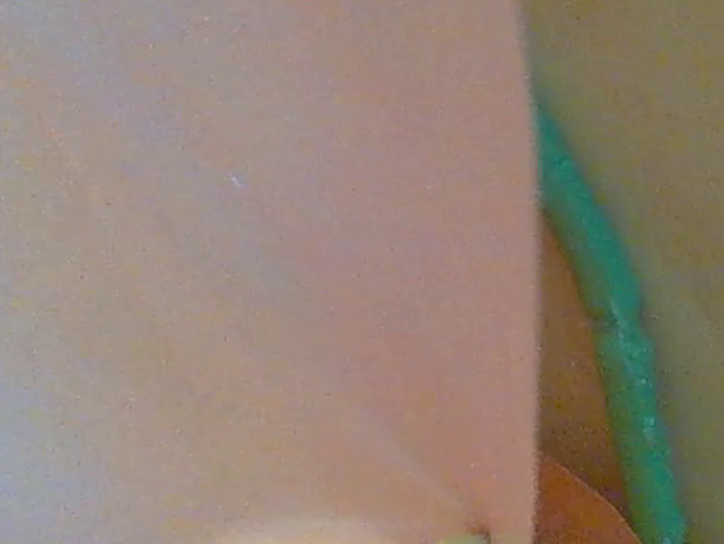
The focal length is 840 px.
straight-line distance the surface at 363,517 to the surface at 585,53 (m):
0.066
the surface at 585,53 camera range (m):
0.066
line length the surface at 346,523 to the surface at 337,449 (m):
0.010
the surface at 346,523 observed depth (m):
0.108
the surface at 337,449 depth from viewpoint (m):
0.106
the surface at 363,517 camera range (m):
0.106
